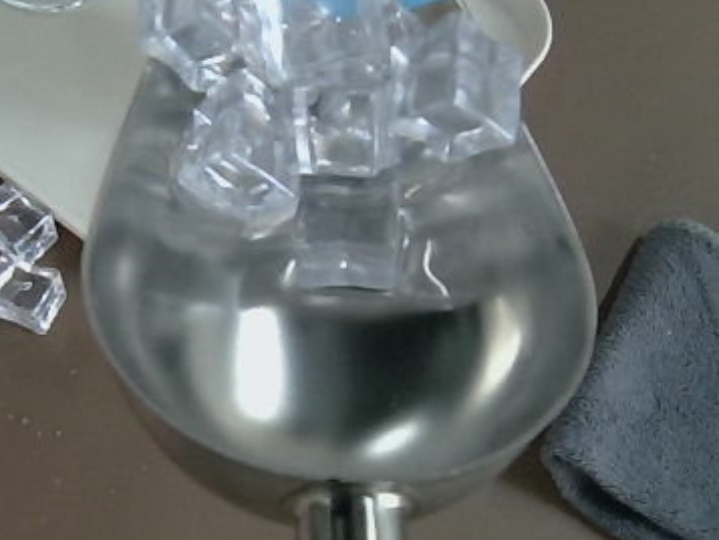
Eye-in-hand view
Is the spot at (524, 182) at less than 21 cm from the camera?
yes
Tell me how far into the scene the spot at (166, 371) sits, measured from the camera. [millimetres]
139 mm
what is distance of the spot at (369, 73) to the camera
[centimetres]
16.3 cm
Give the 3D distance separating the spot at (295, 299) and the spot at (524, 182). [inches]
1.8 in
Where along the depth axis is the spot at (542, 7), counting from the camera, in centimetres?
43.5 cm
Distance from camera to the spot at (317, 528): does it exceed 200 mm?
no
